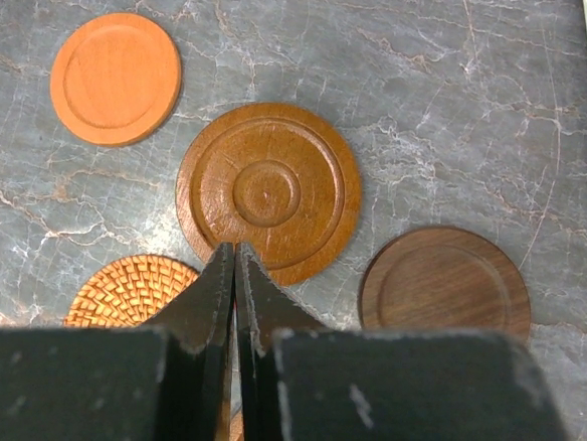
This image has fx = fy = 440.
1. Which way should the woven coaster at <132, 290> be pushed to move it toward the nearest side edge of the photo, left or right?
left
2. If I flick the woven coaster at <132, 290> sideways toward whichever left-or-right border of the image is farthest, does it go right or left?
right
